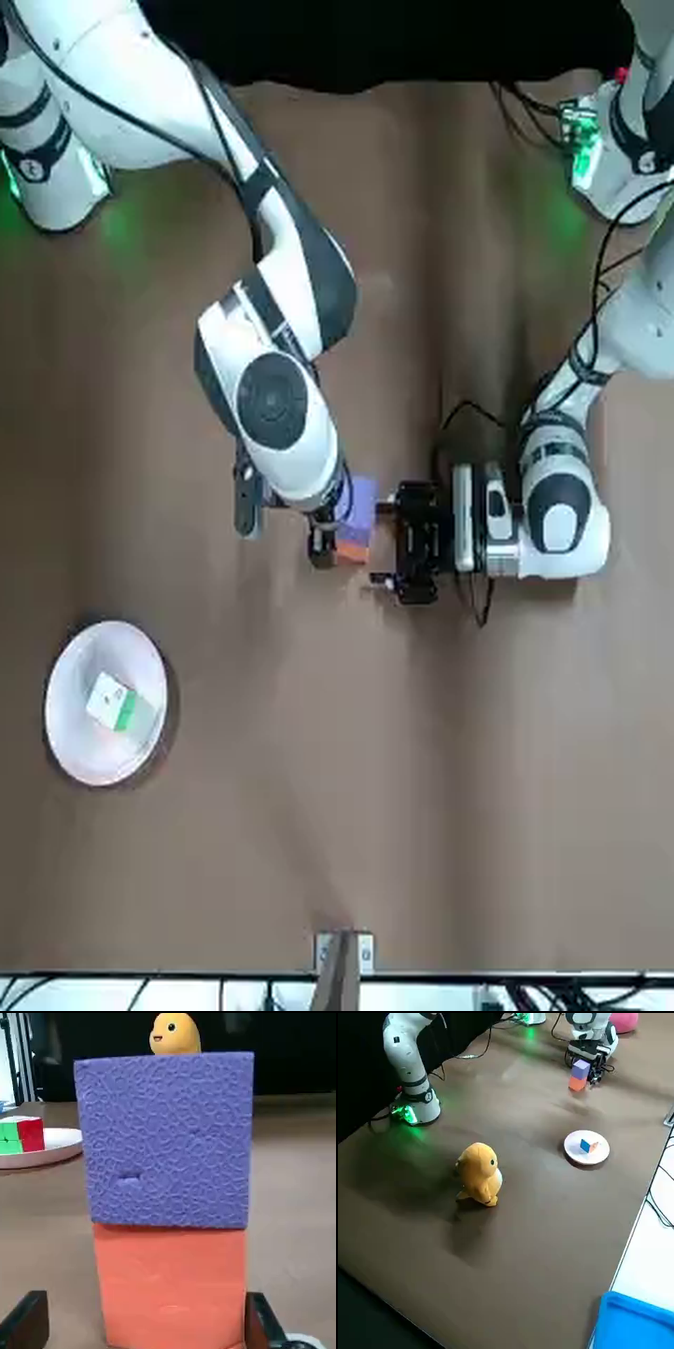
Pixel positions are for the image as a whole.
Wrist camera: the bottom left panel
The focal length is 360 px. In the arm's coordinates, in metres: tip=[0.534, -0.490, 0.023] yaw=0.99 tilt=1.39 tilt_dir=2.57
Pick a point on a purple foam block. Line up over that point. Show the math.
Purple foam block: at (163, 1139)
Going straight down, the gripper lands at: (148, 1298)
Error right in the image ≈ 0.011 m
Error up in the image ≈ -0.010 m (as if seen from straight overhead; perspective puts the point's pixel above the landing spot)
Image right, in the arm's axes = (cos(yaw), sin(yaw)) = (cos(0.99), sin(0.99)) = (0.549, 0.836)
Image up, in the arm's axes = (-sin(yaw), cos(yaw)) = (-0.836, 0.549)
Move = error right × image right + error up × image up = 0.011 × (0.549, 0.836) + (-0.010) × (-0.836, 0.549) = (0.014, 0.004) m
Target = tip + move = (0.534, -0.490) + (0.014, 0.004) = (0.548, -0.486) m
Length of the move = √(0.014² + 0.004²) = 0.015 m
Lined up before the move (within 0.02 m)? 0.015 < 0.02, so yes
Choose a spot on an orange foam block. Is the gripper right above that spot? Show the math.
Orange foam block: at (172, 1294)
Going straight down, the gripper lands at: (148, 1298)
Error right in the image ≈ 0.010 m
Error up in the image ≈ -0.006 m
Image right, in the arm's axes = (cos(yaw), sin(yaw)) = (cos(0.99), sin(0.99)) = (0.549, 0.836)
Image up, in the arm's axes = (-sin(yaw), cos(yaw)) = (-0.836, 0.549)
Move = error right × image right + error up × image up = 0.010 × (0.549, 0.836) + (-0.006) × (-0.836, 0.549) = (0.011, 0.005) m
Target = tip + move = (0.534, -0.490) + (0.011, 0.005) = (0.545, -0.485) m
Length of the move = √(0.011² + 0.005²) = 0.012 m
Lined up (within 0.02 m)? 0.012 < 0.02, so yes
